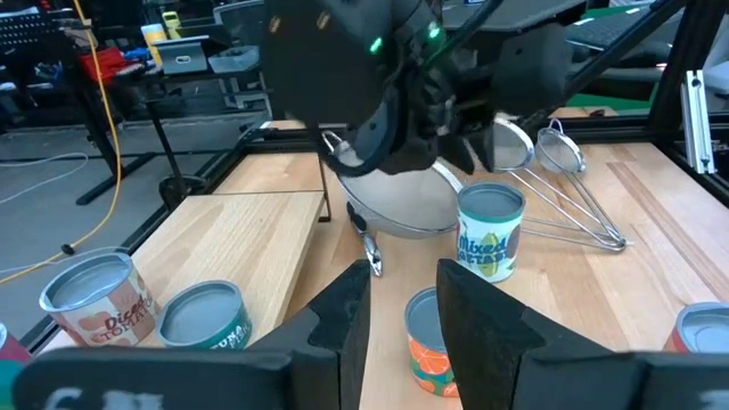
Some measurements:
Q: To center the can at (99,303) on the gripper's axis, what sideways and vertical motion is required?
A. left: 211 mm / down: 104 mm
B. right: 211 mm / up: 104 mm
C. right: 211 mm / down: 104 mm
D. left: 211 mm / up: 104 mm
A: A
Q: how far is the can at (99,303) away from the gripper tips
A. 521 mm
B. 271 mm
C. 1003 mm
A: B
